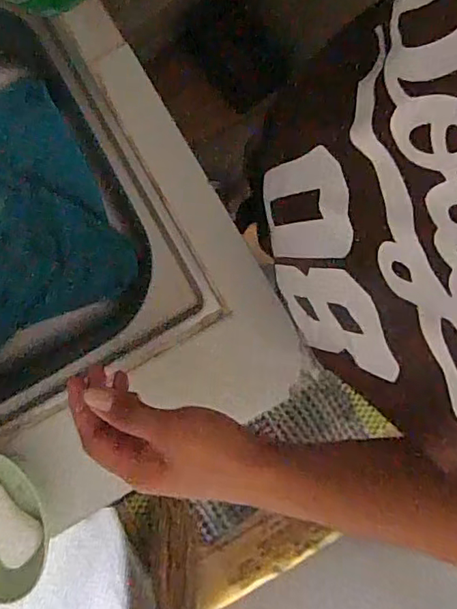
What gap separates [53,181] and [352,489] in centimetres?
54.6

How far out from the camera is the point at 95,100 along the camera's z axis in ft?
1.668

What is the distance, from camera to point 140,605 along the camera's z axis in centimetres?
120.8

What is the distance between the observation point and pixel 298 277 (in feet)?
1.315

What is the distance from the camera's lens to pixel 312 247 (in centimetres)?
35.5

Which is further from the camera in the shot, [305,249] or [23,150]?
[23,150]

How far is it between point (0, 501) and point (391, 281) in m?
0.422

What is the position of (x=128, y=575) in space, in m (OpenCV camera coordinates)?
(-0.229, 0.548, 1.243)

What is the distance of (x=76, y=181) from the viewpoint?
70.4cm

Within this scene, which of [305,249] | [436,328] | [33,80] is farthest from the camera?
[33,80]

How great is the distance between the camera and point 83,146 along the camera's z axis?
695mm

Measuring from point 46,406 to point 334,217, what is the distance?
369mm

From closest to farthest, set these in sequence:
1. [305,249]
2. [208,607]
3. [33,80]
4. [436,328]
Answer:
[436,328], [305,249], [33,80], [208,607]

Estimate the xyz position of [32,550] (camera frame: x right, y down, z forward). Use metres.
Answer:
(-0.181, 0.209, 0.502)

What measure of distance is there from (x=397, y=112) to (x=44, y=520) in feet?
1.556

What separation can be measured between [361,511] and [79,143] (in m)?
0.563

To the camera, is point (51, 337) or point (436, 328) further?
point (51, 337)

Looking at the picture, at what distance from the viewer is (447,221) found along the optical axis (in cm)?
22.7

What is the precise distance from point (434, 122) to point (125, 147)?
390 mm

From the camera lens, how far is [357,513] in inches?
15.28

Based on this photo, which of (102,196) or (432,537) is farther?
(102,196)

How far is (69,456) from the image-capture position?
21.14 inches

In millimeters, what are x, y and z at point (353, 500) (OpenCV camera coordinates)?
(77, 117, 389)
